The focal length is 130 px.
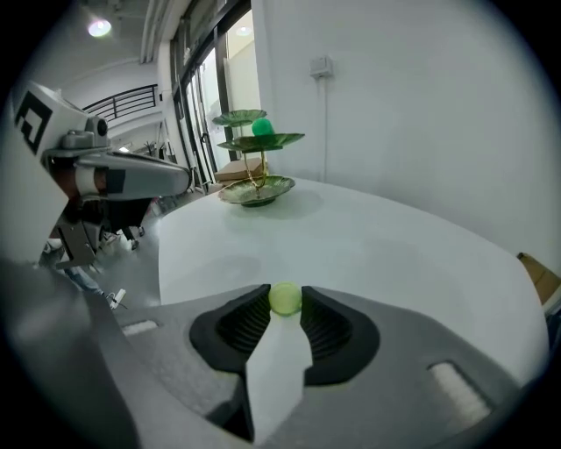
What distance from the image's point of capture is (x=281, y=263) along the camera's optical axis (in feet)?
0.701

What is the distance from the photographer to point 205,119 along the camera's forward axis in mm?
1592

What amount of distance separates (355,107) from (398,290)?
592mm

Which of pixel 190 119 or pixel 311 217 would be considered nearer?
pixel 311 217

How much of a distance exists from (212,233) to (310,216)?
247mm

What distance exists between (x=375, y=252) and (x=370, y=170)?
0.405m

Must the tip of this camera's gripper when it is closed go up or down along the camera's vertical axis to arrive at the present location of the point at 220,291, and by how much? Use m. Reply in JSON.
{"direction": "down", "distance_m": 0.052}

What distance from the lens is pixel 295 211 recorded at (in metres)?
0.349

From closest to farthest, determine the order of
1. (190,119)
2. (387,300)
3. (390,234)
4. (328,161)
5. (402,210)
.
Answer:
(387,300), (390,234), (402,210), (328,161), (190,119)

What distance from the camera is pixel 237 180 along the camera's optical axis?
2.429 ft

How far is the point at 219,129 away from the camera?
1468 mm

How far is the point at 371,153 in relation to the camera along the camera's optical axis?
0.426m

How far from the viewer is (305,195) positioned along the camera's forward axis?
431mm

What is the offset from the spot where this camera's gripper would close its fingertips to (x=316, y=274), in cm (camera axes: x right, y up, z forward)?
(5.8, -2.7, 8.3)

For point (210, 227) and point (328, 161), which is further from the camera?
point (328, 161)

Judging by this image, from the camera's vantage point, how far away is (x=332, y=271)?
7.49 inches

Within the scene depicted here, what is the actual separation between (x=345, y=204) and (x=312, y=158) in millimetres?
363

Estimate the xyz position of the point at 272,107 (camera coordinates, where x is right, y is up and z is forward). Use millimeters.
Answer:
(-59, 604, 571)

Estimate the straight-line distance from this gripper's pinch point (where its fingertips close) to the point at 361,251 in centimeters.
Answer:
18.2

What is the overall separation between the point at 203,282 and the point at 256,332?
0.156 m

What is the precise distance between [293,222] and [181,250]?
26.9cm

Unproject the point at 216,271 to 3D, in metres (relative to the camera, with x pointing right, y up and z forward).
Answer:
(-0.117, -0.086, 0.208)

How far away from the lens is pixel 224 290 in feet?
0.578

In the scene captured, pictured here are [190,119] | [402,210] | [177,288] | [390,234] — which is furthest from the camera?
[190,119]

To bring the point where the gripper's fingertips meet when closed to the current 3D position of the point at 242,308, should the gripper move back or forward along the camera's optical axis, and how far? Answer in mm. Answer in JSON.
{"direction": "back", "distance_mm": 36}

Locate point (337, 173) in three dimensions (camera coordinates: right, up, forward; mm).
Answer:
(245, 222, 562)
